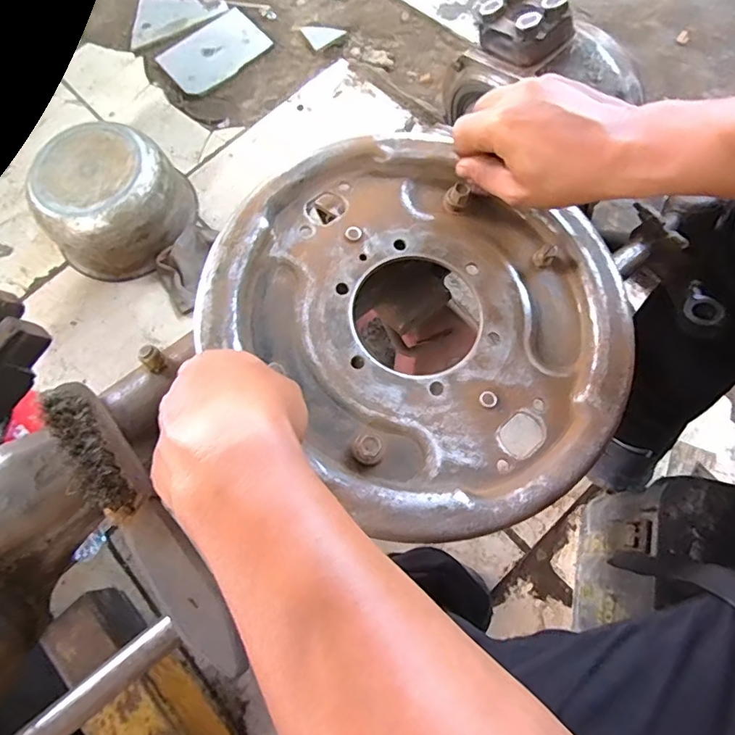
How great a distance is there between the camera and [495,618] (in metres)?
0.622

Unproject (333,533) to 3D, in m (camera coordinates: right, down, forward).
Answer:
(-0.012, 0.061, 0.185)

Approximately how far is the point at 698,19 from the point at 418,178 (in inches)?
33.50

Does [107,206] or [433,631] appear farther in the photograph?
[107,206]

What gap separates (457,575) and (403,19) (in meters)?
0.941

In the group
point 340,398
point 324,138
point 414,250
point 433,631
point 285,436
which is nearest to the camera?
point 433,631

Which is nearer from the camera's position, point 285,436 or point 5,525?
point 285,436

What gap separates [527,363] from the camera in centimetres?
35.8

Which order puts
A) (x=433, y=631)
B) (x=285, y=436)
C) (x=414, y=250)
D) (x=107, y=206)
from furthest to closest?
(x=107, y=206) → (x=414, y=250) → (x=285, y=436) → (x=433, y=631)

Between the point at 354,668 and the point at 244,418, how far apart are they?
0.314 feet

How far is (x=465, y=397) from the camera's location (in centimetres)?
34.7

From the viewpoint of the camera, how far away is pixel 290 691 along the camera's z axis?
0.165m

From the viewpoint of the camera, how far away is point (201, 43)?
2.982 feet

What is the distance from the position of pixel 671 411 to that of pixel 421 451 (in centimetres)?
33.2

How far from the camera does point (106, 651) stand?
48.5 centimetres

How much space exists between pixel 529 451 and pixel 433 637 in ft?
0.619

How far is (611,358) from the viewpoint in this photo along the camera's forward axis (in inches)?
13.75

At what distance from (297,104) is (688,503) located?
0.826 metres

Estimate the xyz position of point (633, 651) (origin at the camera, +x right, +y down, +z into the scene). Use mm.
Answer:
(137, 146, 260)

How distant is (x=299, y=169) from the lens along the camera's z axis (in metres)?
0.379

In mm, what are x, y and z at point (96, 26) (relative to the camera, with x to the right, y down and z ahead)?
(-500, -628, 932)

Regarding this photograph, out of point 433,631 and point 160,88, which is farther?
point 160,88

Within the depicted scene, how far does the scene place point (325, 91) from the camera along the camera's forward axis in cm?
88.5
